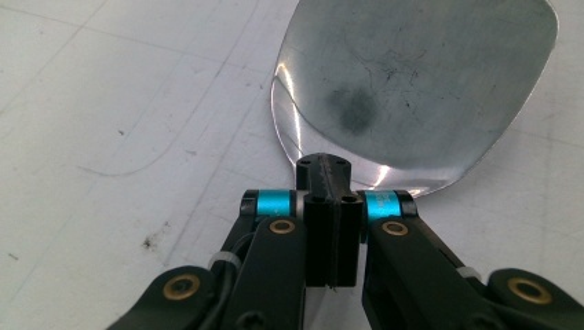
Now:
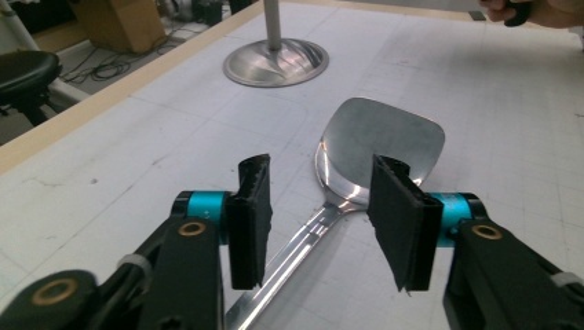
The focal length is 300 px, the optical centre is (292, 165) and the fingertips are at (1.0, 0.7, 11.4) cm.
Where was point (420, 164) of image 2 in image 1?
[491, 99]
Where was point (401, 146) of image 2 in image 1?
[448, 58]
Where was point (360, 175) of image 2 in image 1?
[359, 126]
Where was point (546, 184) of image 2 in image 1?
out of view
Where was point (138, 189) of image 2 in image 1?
out of view
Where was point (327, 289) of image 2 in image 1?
out of view
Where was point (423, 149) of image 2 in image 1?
[501, 62]
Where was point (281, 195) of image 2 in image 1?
[211, 178]
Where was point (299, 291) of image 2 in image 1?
out of view
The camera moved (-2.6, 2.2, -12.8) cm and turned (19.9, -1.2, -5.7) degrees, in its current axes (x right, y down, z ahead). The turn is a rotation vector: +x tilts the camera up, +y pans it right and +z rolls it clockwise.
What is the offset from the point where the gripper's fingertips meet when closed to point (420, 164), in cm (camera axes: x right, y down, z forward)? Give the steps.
In image 1: (491, 99)
Lens distortion: small
Without the rotation = (491, 99) rotated by (-19.9, 1.2, 5.7) degrees = (500, 225)
Parallax in x = 500 - 420 = 80 px
Pixels from centre = 500 - 292 = 208 px
Depth = (focal length × move right - pixels from centre × move ahead) / parallax = (300 × (-2.6) - 208 × (-12.8)) / 80 = (-780 - (-2662.4)) / 80 = 1882.4 / 80 = 23.5 cm
Right of the camera = (x - centre x) × depth / focal length = (420 - 292) × 23.5 / 300 = 10.0 cm
Down from the camera = (y - centre y) × depth / focal length = (164 - 165) × 23.5 / 300 = -0.1 cm
From the fingertips = (right, down, depth) - fingertips = (10.0, -0.1, 23.5) - (1.0, 0.7, 11.4) = (9.0, -0.8, 12.1) cm
Between the fingers? no
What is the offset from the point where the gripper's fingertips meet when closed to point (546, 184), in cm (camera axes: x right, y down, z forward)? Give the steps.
In image 1: out of view, so can't triangulate
Depth by eye ≈ 24.2 cm
Right of the camera ≈ 20.7 cm
Down from the camera ≈ 1.6 cm
From the fingertips = (right, down, depth) - fingertips = (20.7, 1.6, 24.2) - (1.0, 0.7, 11.4) = (19.7, 0.9, 12.8) cm
Between the fingers? no
